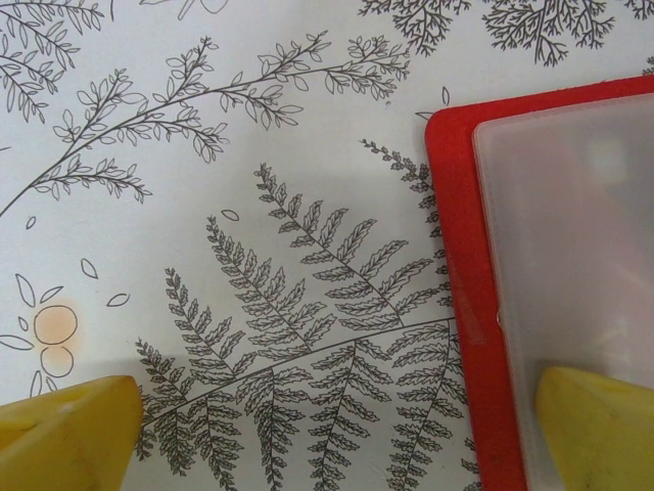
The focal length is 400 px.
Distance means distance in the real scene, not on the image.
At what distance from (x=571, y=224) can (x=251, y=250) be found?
81 millimetres

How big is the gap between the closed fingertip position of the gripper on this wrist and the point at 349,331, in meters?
0.016

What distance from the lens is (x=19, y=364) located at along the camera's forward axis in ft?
0.361

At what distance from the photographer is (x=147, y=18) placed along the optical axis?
0.371 ft

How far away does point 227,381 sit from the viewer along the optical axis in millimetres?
106

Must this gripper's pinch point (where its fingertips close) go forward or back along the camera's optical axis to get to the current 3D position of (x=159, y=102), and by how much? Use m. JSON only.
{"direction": "forward", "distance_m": 0.018}

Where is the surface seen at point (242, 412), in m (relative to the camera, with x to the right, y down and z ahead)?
(-0.023, 0.044, 0.105)

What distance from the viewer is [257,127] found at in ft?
0.357

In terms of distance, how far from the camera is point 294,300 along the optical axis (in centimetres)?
10.5

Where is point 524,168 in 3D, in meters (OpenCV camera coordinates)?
(0.048, -0.019, 0.099)

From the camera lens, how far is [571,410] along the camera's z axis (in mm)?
81

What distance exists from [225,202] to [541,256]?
0.083 m

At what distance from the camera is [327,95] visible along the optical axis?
4.24 inches

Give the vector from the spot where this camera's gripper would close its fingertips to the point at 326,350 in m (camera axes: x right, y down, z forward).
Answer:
(-0.003, -0.007, 0.010)

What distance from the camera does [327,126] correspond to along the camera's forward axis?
10.7 cm

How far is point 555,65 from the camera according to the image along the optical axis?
10.4 cm

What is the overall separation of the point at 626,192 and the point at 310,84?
0.085m

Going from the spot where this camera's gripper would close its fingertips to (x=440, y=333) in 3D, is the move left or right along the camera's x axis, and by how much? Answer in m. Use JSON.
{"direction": "right", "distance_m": 0.027}

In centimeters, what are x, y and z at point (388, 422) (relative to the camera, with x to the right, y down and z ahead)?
(1.5, 4.5, 10.2)

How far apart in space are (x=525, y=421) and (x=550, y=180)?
0.060m

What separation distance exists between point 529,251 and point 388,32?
69 mm

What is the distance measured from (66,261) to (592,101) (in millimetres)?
145
